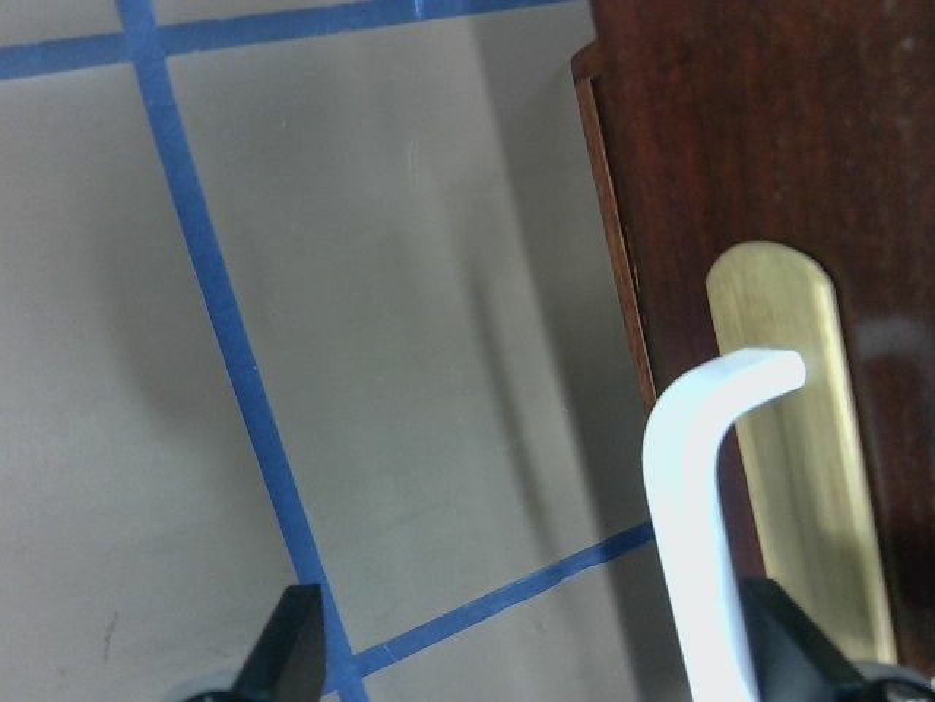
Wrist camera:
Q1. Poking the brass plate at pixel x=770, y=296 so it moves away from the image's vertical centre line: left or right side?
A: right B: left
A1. B

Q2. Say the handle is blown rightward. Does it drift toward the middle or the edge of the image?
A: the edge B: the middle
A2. A

